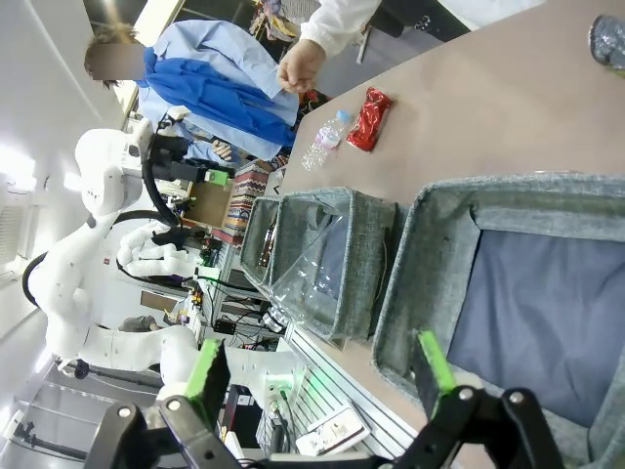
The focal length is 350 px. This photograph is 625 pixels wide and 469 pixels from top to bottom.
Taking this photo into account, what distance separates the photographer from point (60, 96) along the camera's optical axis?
2630mm

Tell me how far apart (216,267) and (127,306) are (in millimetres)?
3582

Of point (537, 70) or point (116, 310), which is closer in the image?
point (537, 70)

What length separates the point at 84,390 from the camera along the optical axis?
3.636m

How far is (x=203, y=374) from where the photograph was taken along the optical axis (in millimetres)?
111

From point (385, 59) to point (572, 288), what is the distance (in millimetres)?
2461

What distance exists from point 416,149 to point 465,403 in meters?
0.509

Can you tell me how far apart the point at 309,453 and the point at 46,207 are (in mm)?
3877

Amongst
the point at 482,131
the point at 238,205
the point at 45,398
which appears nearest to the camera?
the point at 482,131

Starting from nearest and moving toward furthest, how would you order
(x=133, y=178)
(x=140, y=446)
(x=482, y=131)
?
(x=140, y=446), (x=482, y=131), (x=133, y=178)

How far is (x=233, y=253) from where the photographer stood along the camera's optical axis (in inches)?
92.97

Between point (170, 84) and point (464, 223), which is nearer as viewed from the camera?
point (464, 223)

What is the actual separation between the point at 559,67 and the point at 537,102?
5.4cm

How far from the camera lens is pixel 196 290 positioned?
2737mm

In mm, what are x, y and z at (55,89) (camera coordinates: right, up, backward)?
(-2437, 1437, -2464)

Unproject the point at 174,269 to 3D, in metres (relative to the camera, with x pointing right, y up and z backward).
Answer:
(-1.027, -0.205, -2.468)

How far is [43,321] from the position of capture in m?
3.465

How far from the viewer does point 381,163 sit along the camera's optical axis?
24.82 inches

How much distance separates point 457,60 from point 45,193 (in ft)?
12.930

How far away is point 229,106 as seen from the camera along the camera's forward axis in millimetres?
1160

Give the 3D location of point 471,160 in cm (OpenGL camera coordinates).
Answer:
(20.8, 10.6, -42.3)

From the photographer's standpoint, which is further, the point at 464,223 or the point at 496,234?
the point at 464,223

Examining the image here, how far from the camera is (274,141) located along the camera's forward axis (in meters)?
1.258
